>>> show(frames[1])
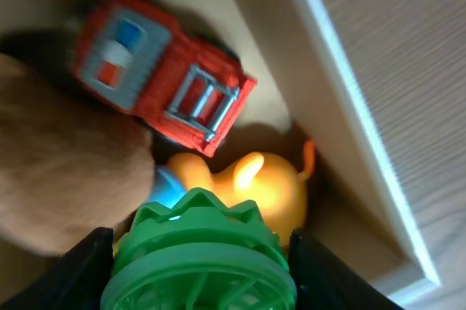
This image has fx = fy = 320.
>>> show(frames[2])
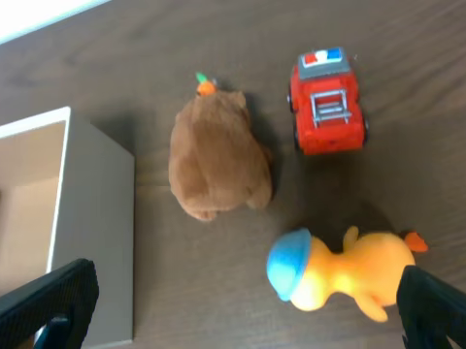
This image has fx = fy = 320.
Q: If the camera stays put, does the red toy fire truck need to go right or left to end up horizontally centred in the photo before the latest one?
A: Right
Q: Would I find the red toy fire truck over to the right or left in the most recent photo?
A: Right
